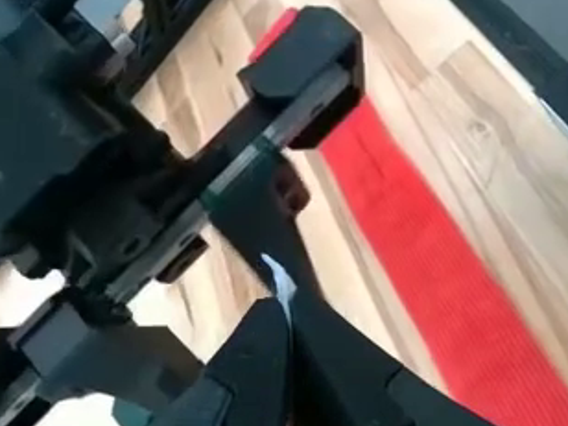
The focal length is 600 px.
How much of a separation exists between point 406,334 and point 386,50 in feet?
0.665

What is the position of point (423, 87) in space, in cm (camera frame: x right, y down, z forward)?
(8.9, -8.1, 39.6)

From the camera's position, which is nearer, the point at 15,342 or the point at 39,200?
the point at 39,200

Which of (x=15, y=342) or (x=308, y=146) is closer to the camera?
(x=15, y=342)

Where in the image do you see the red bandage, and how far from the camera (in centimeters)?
(447, 255), 34.2 centimeters

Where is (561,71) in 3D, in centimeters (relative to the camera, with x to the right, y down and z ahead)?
(12.1, -6.2, 27.3)

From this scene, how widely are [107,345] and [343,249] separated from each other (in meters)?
0.240

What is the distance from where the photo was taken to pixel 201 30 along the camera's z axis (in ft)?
2.071

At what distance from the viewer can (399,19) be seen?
1.419ft

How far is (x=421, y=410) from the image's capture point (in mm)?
65

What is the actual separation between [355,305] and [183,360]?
7.50 inches

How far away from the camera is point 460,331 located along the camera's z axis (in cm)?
32.2

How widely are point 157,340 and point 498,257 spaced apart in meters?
0.198

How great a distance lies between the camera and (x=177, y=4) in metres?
0.649

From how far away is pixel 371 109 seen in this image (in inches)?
16.52

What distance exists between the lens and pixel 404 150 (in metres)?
0.390

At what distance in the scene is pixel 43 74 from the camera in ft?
0.466

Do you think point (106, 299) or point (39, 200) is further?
point (106, 299)
